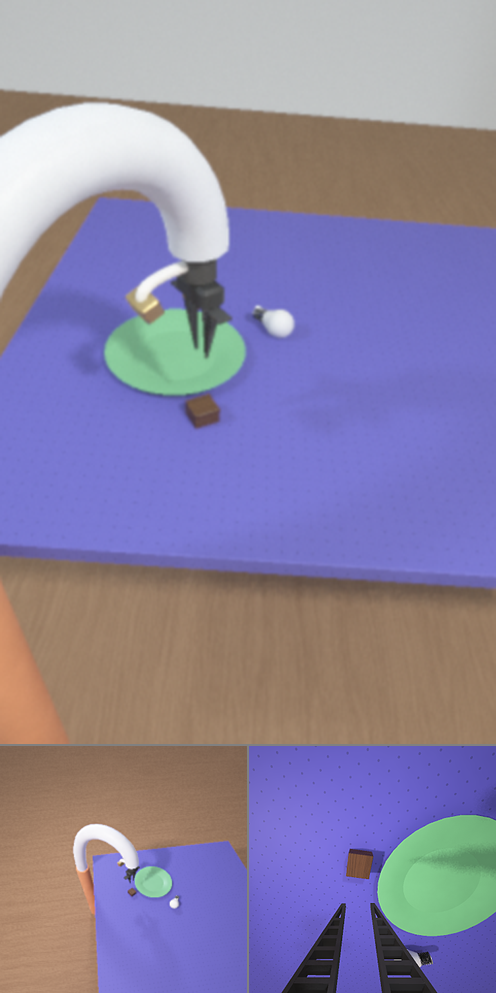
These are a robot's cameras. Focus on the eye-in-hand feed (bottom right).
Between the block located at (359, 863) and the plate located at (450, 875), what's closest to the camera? the block
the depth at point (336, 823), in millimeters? 206 mm
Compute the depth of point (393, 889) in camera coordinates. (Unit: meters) 0.253 m
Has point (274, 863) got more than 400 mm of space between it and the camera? no
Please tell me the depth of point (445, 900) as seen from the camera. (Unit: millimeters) 283 mm
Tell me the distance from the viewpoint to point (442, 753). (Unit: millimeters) 187 mm
